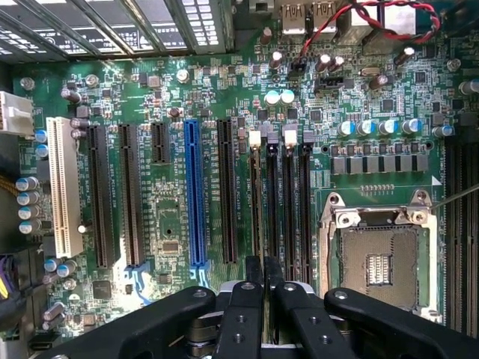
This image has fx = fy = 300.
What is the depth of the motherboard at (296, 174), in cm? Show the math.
Actual span: about 26.9 cm
Edge pixels: (25, 185), (445, 168)
Apparent span = sqrt((445 - 25)^2 + (185 - 168)^2) = 420 px
Distance = focal length * actual span / apparent span = 300 * 26.9 / 420 = 19.2 cm
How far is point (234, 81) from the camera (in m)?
0.19
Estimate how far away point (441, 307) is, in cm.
19.3
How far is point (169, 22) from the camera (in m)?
0.15
